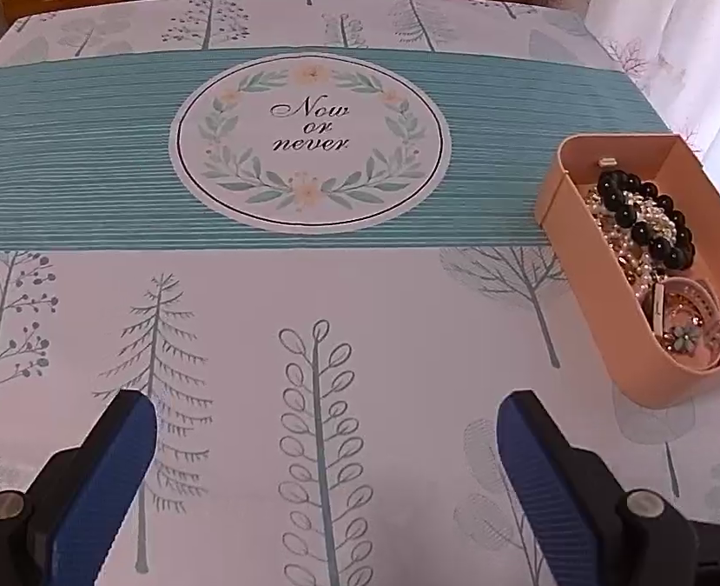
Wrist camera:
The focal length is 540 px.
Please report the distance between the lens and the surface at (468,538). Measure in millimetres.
About 228 mm from the camera.
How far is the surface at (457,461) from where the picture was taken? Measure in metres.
Roughly 0.249 m.
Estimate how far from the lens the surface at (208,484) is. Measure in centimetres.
Maybe 23.1 cm.
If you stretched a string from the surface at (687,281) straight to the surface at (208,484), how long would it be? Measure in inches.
About 11.7 in.
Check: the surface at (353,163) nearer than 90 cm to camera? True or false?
True.
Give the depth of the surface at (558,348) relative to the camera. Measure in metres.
That's 0.289 m.
